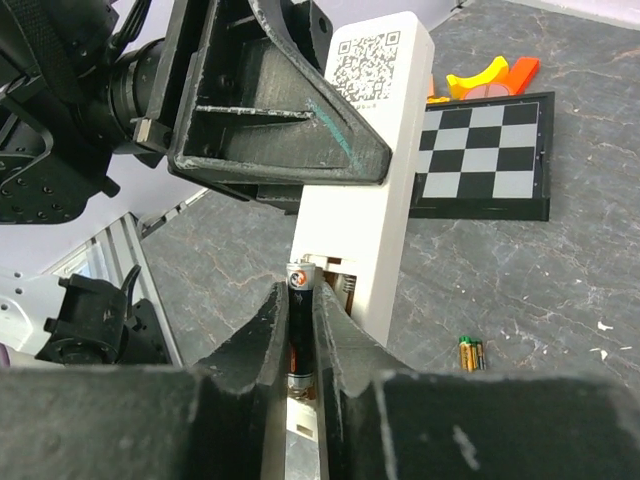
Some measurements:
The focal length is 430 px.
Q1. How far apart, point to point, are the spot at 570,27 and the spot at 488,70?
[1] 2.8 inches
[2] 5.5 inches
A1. 2

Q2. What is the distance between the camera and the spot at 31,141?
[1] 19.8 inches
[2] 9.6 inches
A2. 2

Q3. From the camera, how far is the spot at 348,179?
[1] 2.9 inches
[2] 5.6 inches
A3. 2

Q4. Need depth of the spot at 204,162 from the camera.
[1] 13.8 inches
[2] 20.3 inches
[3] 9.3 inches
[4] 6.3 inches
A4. 4

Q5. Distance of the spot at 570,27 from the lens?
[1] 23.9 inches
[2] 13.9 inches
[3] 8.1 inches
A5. 1

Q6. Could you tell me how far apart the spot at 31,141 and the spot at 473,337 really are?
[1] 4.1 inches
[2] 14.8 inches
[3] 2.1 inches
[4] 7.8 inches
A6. 2

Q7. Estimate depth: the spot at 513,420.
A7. 1.3 inches

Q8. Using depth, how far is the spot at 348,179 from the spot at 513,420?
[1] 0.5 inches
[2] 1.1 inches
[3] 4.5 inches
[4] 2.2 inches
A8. 3

